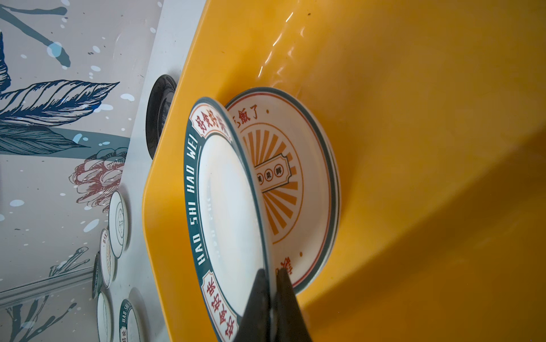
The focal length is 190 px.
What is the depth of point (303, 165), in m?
0.153
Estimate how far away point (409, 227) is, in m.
0.123
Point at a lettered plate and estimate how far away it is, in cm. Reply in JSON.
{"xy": [281, 133], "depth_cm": 16.9}
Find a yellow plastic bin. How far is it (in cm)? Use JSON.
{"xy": [419, 80], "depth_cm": 12.0}
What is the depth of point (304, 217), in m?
0.153
